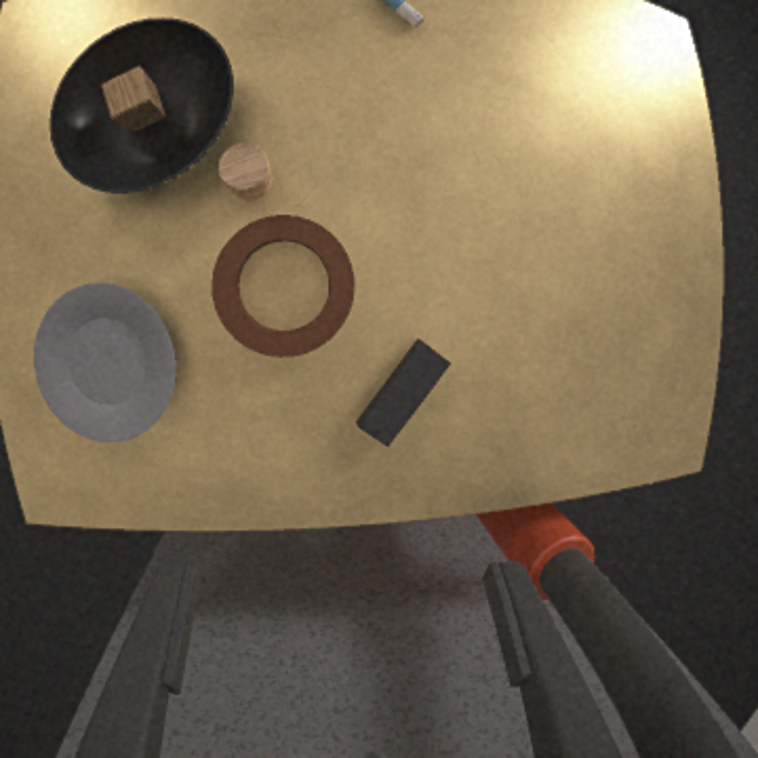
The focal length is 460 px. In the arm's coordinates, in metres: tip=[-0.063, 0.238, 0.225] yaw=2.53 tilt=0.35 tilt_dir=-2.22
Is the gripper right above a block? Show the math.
Block: pixel (403, 392)
Where the gripper would land: (314, 359)
Offset right in the image ≈ 0.075 m
Offset up in the image ≈ -0.023 m
Image right, in the arm's axes = (cos(yaw), sin(yaw)) = (cos(2.53), sin(2.53)) = (-0.819, 0.574)
Image up, in the arm's axes = (-sin(yaw), cos(yaw)) = (-0.574, -0.819)
Move = offset right * image right + offset up * image up = 0.075 * (-0.819, 0.574) + (-0.023) * (-0.574, -0.819) = (-0.048, 0.062) m
Target = tip + move = (-0.063, 0.238) + (-0.048, 0.062) = (-0.111, 0.300) m
Length of the move = sqrt((-0.048)^2 + 0.062^2) = 0.078 m
Lined up (within 0.02 m)? 0.078 >= 0.02, so no
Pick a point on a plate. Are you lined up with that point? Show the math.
Plate: pixel (104, 363)
Where the gripper would land: (314, 359)
Offset right in the image ≈ -0.192 m
Offset up in the image ≈ -0.006 m
Image right, in the arm's axes = (cos(yaw), sin(yaw)) = (cos(2.53), sin(2.53)) = (-0.819, 0.574)
Image up, in the arm's axes = (-sin(yaw), cos(yaw)) = (-0.574, -0.819)
Move = offset right * image right + offset up * image up = -0.192 * (-0.819, 0.574) + (-0.006) * (-0.574, -0.819) = (0.161, -0.105) m
Target = tip + move = (-0.063, 0.238) + (0.161, -0.105) = (0.098, 0.133) m
Length of the move = sqrt(0.161^2 + (-0.105)^2) = 0.192 m
Lined up (within 0.02 m)? 0.192 >= 0.02, so no
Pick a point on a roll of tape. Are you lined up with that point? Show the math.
Roll of tape: pixel (230, 274)
Where the gripper would land: (314, 359)
Offset right in the image ≈ -0.071 m
Offset up in the image ≈ 0.071 m
Image right, in the arm's axes = (cos(yaw), sin(yaw)) = (cos(2.53), sin(2.53)) = (-0.819, 0.574)
Image up, in the arm's axes = (-sin(yaw), cos(yaw)) = (-0.574, -0.819)
Move = offset right * image right + offset up * image up = -0.071 * (-0.819, 0.574) + 0.071 * (-0.574, -0.819) = (0.017, -0.099) m
Target = tip + move = (-0.063, 0.238) + (0.017, -0.099) = (-0.046, 0.139) m
Length of the move = sqrt(0.017^2 + (-0.099)^2) = 0.100 m
Lined up (within 0.02 m)? 0.100 >= 0.02, so no
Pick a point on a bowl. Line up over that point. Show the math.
Bowl: pixel (182, 95)
Where the gripper would land: (314, 359)
Offset right in the image ≈ -0.125 m
Offset up in the image ≈ 0.235 m
Image right, in the arm's axes = (cos(yaw), sin(yaw)) = (cos(2.53), sin(2.53)) = (-0.819, 0.574)
Image up, in the arm's axes = (-sin(yaw), cos(yaw)) = (-0.574, -0.819)
Move = offset right * image right + offset up * image up = -0.125 * (-0.819, 0.574) + 0.235 * (-0.574, -0.819) = (-0.033, -0.264) m
Target = tip + move = (-0.063, 0.238) + (-0.033, -0.264) = (-0.096, -0.026) m
Length of the move = sqrt((-0.033)^2 + (-0.264)^2) = 0.266 m
Lined up to begin with (within 0.02 m)? 0.266 >= 0.02, so no
